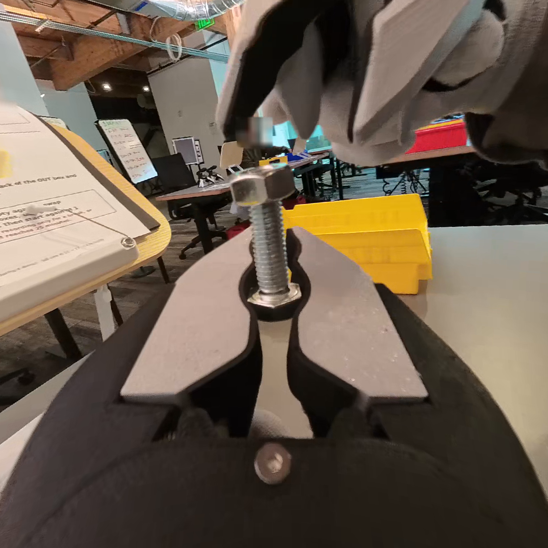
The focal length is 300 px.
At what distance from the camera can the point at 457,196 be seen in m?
2.27

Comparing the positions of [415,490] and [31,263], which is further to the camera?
[31,263]

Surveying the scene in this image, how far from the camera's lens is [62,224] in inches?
11.06

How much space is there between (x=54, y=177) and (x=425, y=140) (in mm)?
1700

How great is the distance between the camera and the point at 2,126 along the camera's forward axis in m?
0.32

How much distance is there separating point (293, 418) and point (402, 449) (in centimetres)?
25.3

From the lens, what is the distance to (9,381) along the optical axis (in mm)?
1716

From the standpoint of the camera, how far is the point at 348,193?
15.795ft

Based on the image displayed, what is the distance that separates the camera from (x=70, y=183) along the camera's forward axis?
316 millimetres

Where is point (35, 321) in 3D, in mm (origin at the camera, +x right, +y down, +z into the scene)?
(-1936, 376, 2474)

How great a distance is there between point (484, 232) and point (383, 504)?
0.67 metres

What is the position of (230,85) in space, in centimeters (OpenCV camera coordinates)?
(-1.2, -5.5, 8.2)

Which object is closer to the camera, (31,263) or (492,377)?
(31,263)

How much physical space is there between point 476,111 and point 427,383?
0.635 ft

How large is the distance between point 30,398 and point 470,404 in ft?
1.62

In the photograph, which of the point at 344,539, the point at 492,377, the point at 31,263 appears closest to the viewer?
the point at 344,539

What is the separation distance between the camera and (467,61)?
0.10 meters

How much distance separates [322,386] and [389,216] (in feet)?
1.84

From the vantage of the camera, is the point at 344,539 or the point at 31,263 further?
the point at 31,263

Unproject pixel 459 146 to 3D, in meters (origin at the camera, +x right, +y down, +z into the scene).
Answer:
(0.935, -0.649, 1.451)

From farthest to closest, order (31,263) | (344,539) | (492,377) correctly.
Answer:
(492,377) > (31,263) > (344,539)

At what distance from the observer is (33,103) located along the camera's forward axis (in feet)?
12.05

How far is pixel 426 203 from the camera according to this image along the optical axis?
3308mm
